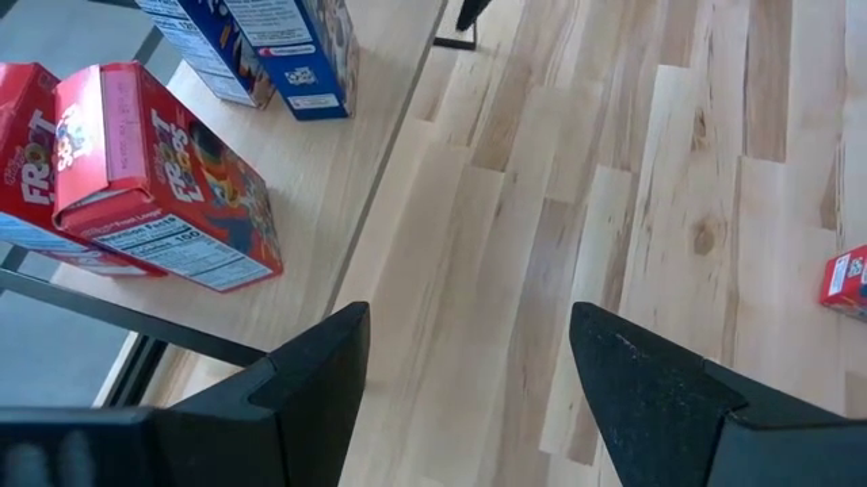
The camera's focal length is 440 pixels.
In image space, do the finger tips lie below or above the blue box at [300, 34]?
Below.
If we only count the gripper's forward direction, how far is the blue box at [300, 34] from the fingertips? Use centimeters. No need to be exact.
About 18 cm.
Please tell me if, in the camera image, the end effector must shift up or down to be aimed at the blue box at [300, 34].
Up.
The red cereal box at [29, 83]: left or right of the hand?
Left.
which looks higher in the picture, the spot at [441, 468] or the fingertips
The fingertips.
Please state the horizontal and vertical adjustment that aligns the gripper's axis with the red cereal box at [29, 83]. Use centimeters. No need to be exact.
Left: 20 cm, then up: 6 cm.
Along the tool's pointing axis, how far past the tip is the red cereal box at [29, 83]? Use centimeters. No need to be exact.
About 12 cm.
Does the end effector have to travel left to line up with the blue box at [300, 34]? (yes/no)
Yes.
